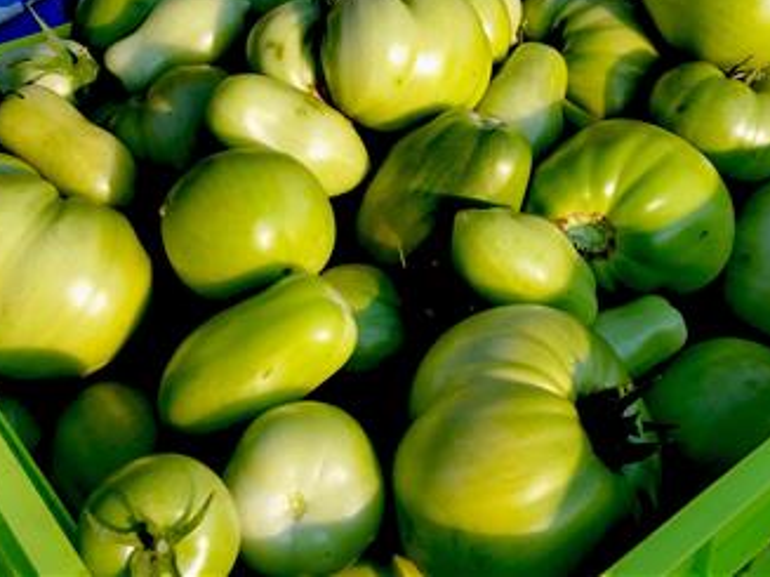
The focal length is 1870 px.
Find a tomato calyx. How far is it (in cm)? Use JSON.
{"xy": [618, 427], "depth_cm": 61.6}
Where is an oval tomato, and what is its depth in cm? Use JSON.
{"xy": [20, 267], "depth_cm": 65.2}
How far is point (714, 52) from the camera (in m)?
0.79
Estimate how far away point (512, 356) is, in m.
0.63
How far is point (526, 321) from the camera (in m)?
0.65
